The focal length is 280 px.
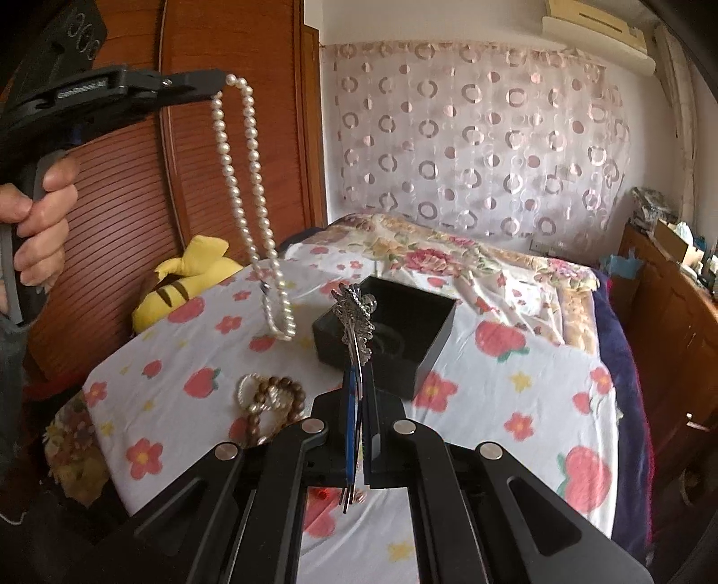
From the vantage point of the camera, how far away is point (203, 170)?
0.793m

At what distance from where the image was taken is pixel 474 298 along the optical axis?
0.871 metres

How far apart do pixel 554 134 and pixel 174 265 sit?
218.0 centimetres

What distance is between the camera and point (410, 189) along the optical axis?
2002 mm

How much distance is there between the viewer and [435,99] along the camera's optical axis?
4.992ft

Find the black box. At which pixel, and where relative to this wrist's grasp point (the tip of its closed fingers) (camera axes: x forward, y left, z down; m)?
(404, 332), offset (0.234, -0.060, 0.003)

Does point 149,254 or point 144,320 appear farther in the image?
point 149,254

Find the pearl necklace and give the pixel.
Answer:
(251, 197)

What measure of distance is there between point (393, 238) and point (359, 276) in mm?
369

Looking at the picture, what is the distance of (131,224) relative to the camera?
2.083 feet

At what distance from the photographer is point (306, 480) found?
2.61 inches

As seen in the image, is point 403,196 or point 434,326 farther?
point 403,196

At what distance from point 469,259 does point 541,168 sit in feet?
3.562

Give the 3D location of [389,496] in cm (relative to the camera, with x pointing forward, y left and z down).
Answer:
(19.2, -2.7, 16.4)

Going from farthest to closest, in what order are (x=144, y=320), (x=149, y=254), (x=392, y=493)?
(x=149, y=254) → (x=144, y=320) → (x=392, y=493)

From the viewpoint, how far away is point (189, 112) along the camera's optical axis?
638 millimetres

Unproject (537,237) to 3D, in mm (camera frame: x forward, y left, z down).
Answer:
(1693, -1328, -484)

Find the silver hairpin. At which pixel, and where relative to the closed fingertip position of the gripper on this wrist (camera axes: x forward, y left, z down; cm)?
(356,323), offset (-0.1, 0.1, -2.7)

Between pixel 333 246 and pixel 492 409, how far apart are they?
3.364 ft

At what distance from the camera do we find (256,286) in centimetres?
48.5
